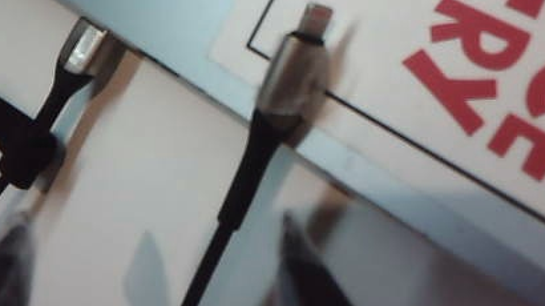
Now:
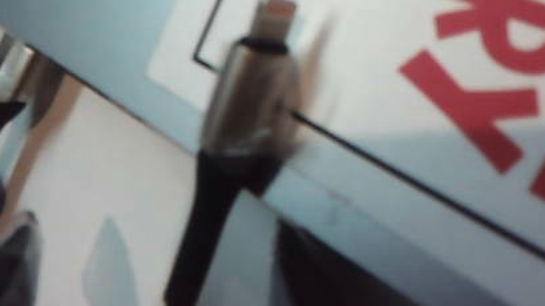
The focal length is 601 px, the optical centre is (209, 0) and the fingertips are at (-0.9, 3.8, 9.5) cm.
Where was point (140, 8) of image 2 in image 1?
[205, 6]
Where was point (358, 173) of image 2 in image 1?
[368, 133]
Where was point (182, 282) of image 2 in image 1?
[235, 200]
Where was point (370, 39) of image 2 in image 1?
[383, 39]
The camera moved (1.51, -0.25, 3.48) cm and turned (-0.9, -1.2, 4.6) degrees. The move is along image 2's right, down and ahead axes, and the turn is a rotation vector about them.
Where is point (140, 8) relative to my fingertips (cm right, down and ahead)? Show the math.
Match in image 1: (205, 6)
Lens distortion: small
Without the rotation = (205, 6) rotated by (0.9, 1.2, -4.6) degrees = (218, -4)
Parallax in x = 218 − 140 = 78 px
Pixels from centre = 218 − 209 = 9 px
Depth = (focal length × move right − pixels from centre × move ahead) / parallax = (601 × 1.51 − 9 × 3.48) / 78 = (907.51 − 31.32) / 78 = 876.19 / 78 = 11.2 cm
Right of the camera = (x − centre x) × depth / focal length = (140 − 209) × 11.2 / 601 = -1.3 cm
Down from the camera = (y − centre y) × depth / focal length = (8 − 0) × 11.2 / 601 = 0.1 cm
Offset = (right, down, depth) − fingertips = (-1.3, 0.1, 11.2) − (-0.9, 3.8, 9.5) = (-0.4, -3.7, 1.7) cm
Between the fingers? no
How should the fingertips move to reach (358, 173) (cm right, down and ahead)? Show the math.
Match in image 1: (368, 133)
Lens distortion: small
Without the rotation = (368, 133) rotated by (0.9, 1.2, -4.6) degrees = (391, 110)
Parallax in y = 110 − 173 = -63 px
Pixels from centre = 110 − 0 = 110 px
Depth = (focal length × move down − pixels from centre × move ahead) / parallax = (601 × (-0.25) − 110 × 3.48) / (-63) = (-150.25 − 382.8) / (-63) = -533.05 / (-63) = 8.5 cm
Right of the camera = (x − centre x) × depth / focal length = (358 − 209) × 8.5 / 601 = 2.1 cm
Down from the camera = (y − centre y) × depth / focal length = (173 − 0) × 8.5 / 601 = 2.4 cm
Offset = (right, down, depth) − fingertips = (2.1, 2.4, 8.5) − (-0.9, 3.8, 9.5) = (3.0, -1.4, -1.0) cm
Between the fingers? maybe
